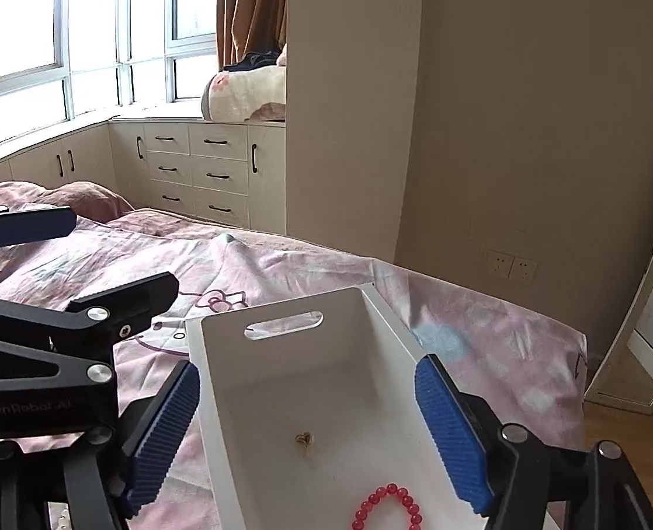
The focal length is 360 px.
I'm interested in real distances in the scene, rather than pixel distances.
Q1. Between point column 15, row 361 and point column 387, row 294, what's the distance?
A1. 44.8 cm

Q2. please estimate depth for point column 430, row 349
A2. 39.7 cm

Q3. Distance of point column 387, row 294 from the lens?
A3. 48.3 cm

Q4. Between point column 147, row 82 and point column 204, row 524, what's closest to the camera?
A4. Point column 204, row 524

Q5. What depth does the camera see point column 15, row 361 at?
A5. 6.7 cm

Q6. depth from camera for point column 394, row 219
A6. 103.0 cm

Q7. Taking depth into account, what's the distance between point column 430, row 349 and point column 394, row 219?
A7. 67.8 cm

